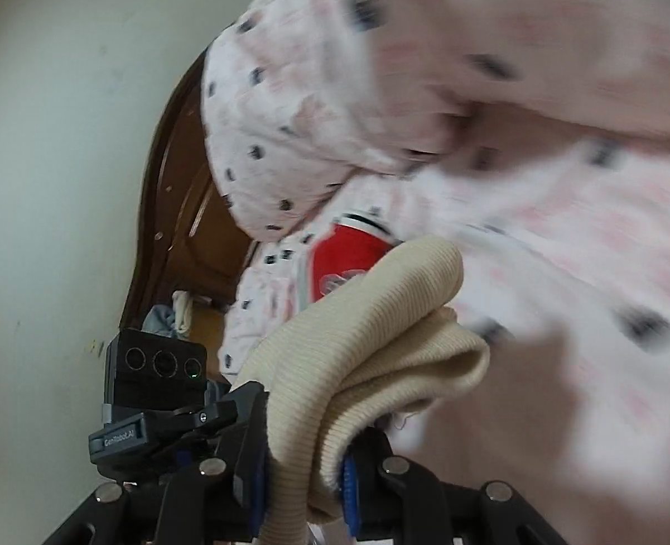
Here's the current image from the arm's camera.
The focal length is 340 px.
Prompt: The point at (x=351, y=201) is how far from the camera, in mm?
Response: ~599 millimetres.

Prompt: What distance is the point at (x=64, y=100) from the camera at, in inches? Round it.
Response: ~40 inches.

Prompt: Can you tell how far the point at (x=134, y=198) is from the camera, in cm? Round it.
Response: ~126 centimetres.

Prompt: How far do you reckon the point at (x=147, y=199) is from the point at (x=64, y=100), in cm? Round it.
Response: ~67 centimetres.

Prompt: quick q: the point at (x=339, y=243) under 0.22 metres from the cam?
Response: No.

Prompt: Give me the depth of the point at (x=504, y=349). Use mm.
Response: ~218 millimetres.

